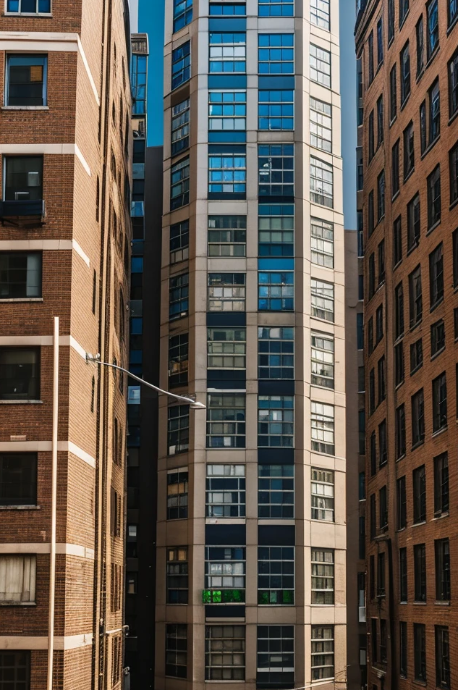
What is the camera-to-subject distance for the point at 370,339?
70180mm

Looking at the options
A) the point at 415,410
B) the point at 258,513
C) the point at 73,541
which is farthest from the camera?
the point at 258,513

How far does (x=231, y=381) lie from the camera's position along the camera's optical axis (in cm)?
6699

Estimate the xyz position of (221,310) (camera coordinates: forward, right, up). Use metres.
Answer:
(68.20, -0.46, 2.16)

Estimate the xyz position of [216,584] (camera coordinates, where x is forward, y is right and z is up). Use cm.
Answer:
(6401, -73, -1427)

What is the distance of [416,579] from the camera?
174 feet

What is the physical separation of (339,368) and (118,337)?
17953 millimetres

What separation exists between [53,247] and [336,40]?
42.4 metres

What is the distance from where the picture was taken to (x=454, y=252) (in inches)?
1873

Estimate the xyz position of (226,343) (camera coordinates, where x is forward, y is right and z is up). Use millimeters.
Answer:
(67751, -182, 91)

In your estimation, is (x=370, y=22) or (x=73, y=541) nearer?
(x=73, y=541)

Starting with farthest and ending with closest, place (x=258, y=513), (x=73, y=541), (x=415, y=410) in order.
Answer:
(x=258, y=513) > (x=415, y=410) > (x=73, y=541)

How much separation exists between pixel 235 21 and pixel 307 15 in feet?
16.4

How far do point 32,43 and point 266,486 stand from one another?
3371cm

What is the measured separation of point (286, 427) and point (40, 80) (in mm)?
32080

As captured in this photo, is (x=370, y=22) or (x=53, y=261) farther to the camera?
(x=370, y=22)

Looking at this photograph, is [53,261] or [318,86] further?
[318,86]

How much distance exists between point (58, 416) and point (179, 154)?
3840 centimetres

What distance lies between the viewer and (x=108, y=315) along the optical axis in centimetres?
5092

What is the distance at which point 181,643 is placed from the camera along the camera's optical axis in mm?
64250

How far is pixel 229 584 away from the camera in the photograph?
64.1 metres

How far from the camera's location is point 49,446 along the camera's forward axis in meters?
36.9

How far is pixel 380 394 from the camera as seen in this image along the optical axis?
216 feet
